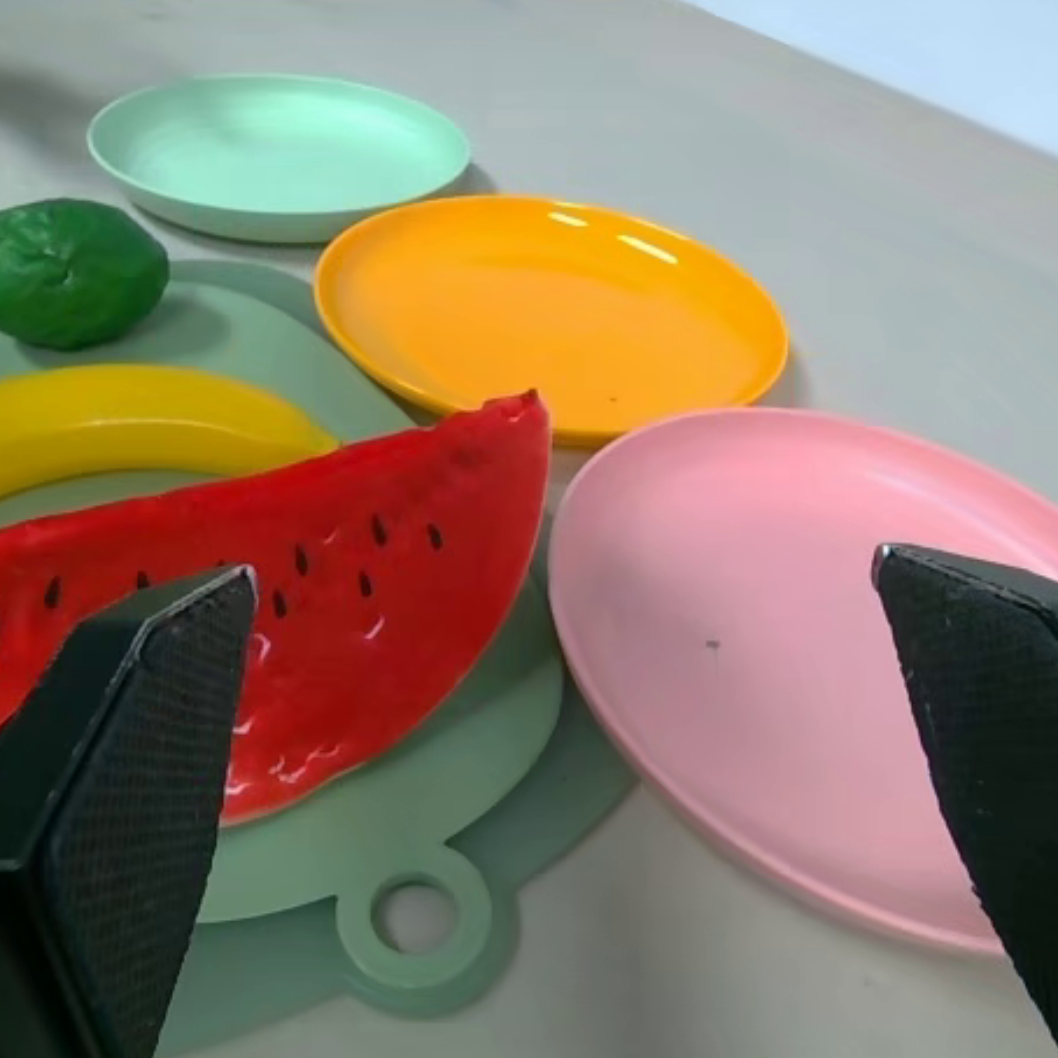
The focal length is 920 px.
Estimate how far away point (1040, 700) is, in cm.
7.3
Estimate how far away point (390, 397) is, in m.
0.340
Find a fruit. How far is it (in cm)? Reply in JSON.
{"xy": [64, 276], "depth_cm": 31.9}
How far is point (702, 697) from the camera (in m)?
0.251
